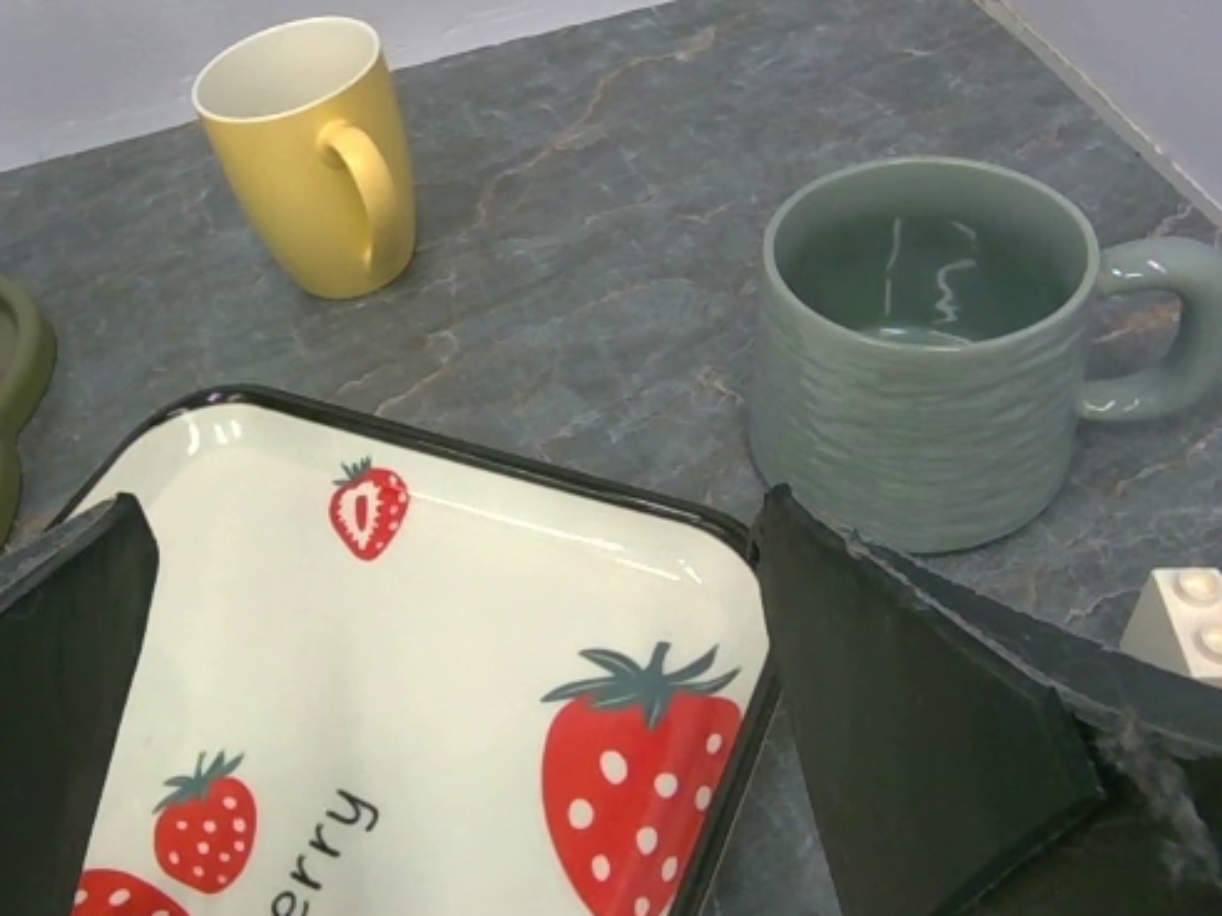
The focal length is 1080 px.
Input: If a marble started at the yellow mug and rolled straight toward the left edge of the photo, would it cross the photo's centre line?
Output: no
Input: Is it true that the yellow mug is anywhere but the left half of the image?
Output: no
